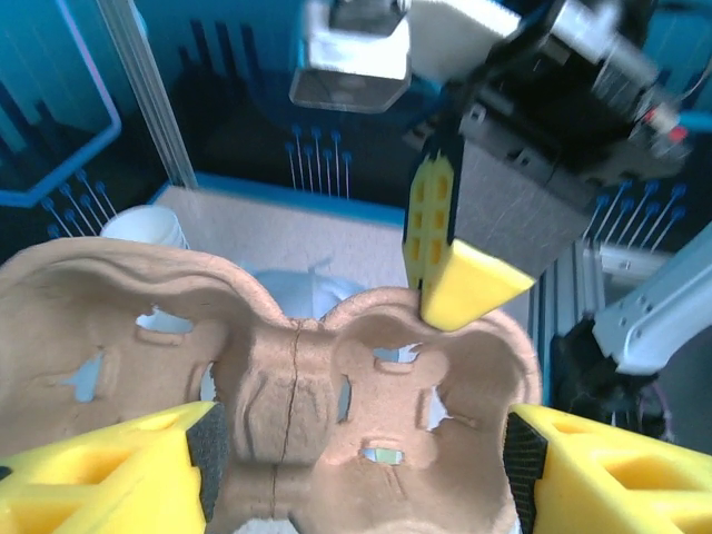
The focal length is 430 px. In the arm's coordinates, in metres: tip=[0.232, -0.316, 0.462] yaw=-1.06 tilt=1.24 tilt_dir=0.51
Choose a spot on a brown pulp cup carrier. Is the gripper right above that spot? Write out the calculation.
Brown pulp cup carrier: at (75, 295)
Going straight down, the gripper lands at: (363, 533)
Offset right in the picture: about -0.107 m
Offset up in the picture: about 0.062 m
Picture right, in the arm's axes = (cos(yaw), sin(yaw)) = (cos(-1.06), sin(-1.06)) = (0.489, -0.872)
Picture up, in the arm's axes = (-sin(yaw), cos(yaw)) = (0.872, 0.489)
Move = offset right * picture right + offset up * picture up = -0.107 * (0.489, -0.872) + 0.062 * (0.872, 0.489) = (0.002, 0.124) m
Goal = tip + move = (0.232, -0.316) + (0.002, 0.124) = (0.234, -0.192) m
Length of the move = sqrt(0.002^2 + 0.124^2) = 0.124 m
Lined up (within 0.02 m)? 0.124 >= 0.02, so no
